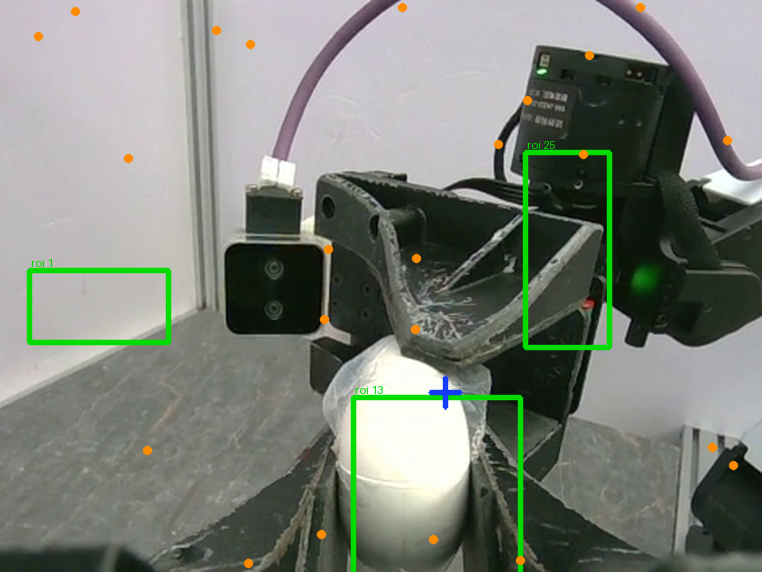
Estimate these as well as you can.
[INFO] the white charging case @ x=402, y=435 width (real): 2.6 centimeters
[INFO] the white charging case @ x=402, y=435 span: 4.1 centimeters
